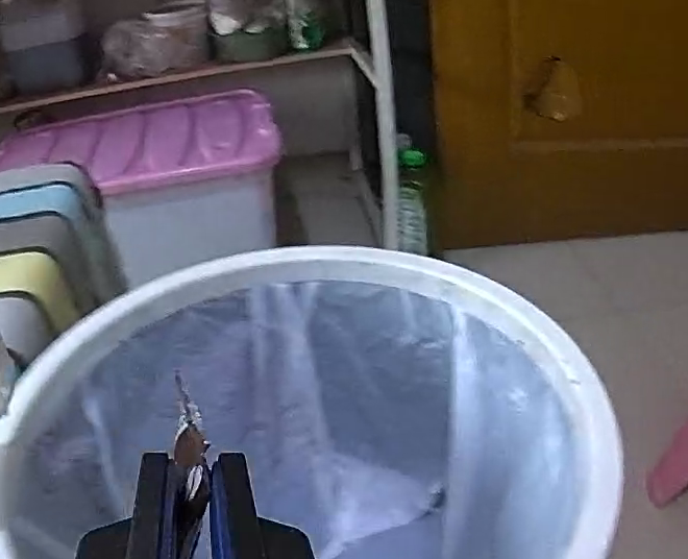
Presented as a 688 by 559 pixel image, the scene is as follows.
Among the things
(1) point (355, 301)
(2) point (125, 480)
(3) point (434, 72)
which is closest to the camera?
(2) point (125, 480)

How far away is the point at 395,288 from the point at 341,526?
153mm

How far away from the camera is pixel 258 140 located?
1.001 metres

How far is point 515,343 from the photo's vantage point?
28.0 centimetres

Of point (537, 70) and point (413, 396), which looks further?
point (537, 70)

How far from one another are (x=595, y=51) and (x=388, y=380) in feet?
3.341

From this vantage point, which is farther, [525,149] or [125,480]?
[525,149]

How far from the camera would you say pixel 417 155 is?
3.693ft

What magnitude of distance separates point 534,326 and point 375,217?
1.081m

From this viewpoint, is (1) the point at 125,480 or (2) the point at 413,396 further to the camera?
(2) the point at 413,396

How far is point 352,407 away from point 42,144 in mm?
982

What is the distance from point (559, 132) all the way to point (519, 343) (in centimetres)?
102.2

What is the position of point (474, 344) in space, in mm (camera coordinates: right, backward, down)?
(63, -299, 30)

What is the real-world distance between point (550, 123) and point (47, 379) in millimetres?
1119

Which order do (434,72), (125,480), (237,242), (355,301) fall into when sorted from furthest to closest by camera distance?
(434,72) > (237,242) > (355,301) > (125,480)

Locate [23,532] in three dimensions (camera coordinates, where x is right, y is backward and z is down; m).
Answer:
(-0.113, -0.199, 0.093)

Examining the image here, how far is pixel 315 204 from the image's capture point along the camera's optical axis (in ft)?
4.844

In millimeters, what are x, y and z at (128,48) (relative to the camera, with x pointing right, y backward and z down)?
(-395, -1134, -453)

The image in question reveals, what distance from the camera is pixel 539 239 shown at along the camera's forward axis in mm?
1295

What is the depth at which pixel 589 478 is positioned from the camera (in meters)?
0.201

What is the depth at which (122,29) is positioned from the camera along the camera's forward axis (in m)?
1.139

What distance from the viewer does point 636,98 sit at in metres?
1.164

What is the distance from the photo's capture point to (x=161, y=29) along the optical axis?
1126 mm
